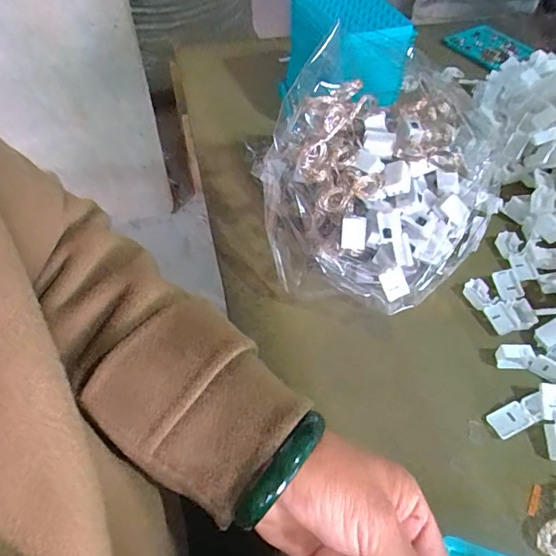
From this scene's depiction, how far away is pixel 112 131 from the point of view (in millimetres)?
1181

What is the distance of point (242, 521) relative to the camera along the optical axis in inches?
9.36

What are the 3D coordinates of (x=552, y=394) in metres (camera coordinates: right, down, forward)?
(0.204, 0.087, 0.346)

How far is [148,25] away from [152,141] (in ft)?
1.585

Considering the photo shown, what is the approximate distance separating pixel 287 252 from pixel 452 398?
178mm

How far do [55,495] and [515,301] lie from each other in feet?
1.235

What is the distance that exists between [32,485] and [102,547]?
4.0 cm

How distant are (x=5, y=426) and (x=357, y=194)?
0.291 metres

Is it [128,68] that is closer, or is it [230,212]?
[230,212]

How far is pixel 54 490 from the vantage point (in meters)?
0.177

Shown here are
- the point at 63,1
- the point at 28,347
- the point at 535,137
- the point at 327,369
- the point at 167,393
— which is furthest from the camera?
the point at 63,1

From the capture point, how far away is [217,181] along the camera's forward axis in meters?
0.502

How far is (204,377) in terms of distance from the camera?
24.6 centimetres

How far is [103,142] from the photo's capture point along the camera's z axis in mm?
1233

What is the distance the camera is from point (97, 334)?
10.35 inches

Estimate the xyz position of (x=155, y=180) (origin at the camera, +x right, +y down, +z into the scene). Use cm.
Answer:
(-34.7, -27.8, 132.2)

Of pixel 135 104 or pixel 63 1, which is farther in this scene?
pixel 135 104

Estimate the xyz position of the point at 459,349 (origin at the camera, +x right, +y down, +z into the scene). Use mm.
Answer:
(151, 60, 386)

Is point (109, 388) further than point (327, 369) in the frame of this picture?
No

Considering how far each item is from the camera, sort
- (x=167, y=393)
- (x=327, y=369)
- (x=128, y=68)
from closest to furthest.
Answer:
(x=167, y=393) < (x=327, y=369) < (x=128, y=68)

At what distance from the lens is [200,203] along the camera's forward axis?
138.1 cm

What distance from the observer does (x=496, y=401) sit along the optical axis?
35.7cm
